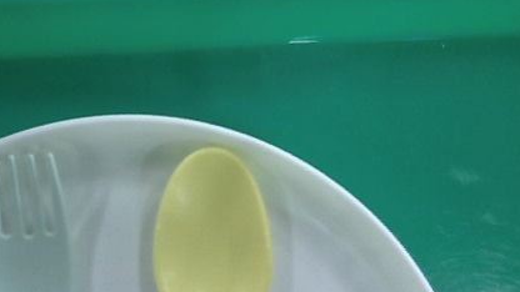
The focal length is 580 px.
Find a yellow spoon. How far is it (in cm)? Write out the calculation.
Location: (214, 243)
Opposite edges: (153, 260), (273, 260)
Apparent size = 273 - 153 = 120 px
Actual size ≈ 3.3 cm
Depth = focal length * actual size / apparent size = 580 * 3.3 / 120 = 15.9 cm
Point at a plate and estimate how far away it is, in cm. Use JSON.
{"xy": [355, 276], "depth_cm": 16.5}
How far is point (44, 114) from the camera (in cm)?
17.5
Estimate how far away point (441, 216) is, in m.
0.177
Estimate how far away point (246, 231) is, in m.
0.159
